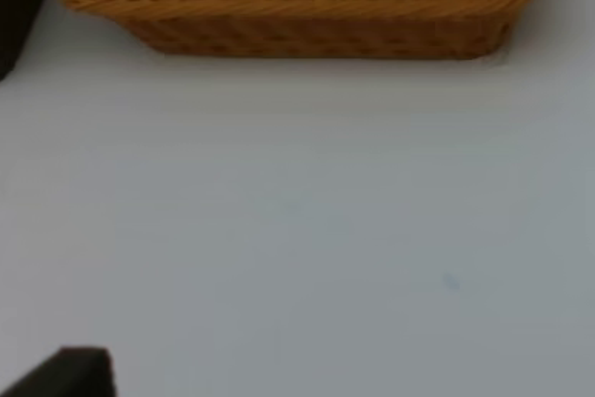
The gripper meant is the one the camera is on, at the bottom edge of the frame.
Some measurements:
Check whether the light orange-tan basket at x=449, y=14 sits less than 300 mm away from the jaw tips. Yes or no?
No
